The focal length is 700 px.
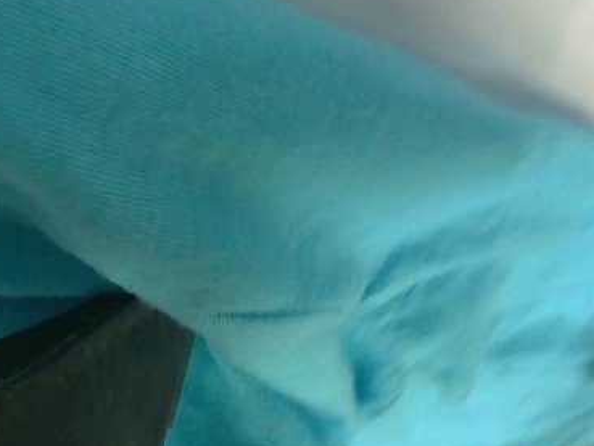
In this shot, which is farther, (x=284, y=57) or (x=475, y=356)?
(x=475, y=356)

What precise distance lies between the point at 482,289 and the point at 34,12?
0.152m

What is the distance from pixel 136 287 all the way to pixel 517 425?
0.278 metres

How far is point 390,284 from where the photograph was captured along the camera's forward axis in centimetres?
17.5

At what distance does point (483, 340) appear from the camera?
23.4cm

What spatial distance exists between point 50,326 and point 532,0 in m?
0.104

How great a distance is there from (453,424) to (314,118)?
217 millimetres

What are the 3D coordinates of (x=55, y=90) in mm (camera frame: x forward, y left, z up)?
(99, 33, 18)

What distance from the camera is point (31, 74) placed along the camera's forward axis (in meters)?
0.097

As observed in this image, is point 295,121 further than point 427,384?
No

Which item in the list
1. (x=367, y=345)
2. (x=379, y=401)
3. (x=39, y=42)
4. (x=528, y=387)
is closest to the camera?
(x=39, y=42)

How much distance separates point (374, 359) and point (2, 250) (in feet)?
0.371

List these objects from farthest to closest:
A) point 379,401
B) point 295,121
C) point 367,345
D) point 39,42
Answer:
point 379,401, point 367,345, point 295,121, point 39,42

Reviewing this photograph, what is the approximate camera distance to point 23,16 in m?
0.092

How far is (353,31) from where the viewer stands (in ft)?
0.391

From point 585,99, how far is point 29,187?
12.7 centimetres

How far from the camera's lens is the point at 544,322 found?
9.80 inches

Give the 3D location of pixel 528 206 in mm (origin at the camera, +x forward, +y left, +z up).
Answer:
(179, -62, 4)

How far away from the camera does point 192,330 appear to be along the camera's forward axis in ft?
0.501

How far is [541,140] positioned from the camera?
6.26 inches

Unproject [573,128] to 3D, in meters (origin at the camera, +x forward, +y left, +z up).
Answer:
(0.170, -0.071, 0.024)

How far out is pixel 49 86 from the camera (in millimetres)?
98
